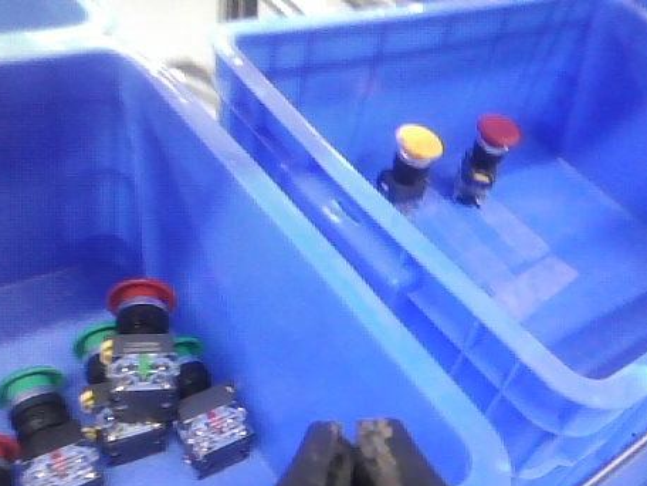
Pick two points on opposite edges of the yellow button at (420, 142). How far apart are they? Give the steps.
Real size ≈ 3.7 cm
Opposite edges: (397, 142), (441, 142)
Size in the image = 441 - 397 = 44 px
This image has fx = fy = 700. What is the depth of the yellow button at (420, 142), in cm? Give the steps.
Distance = focal length × real size / size in the image = 700 × 3.7 / 44 = 58.9 cm
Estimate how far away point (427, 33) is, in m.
0.544
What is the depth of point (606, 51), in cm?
66.2
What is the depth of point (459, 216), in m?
0.625
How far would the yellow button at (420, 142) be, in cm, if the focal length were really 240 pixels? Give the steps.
Distance = focal length × real size / size in the image = 240 × 3.7 / 44 = 20.2 cm
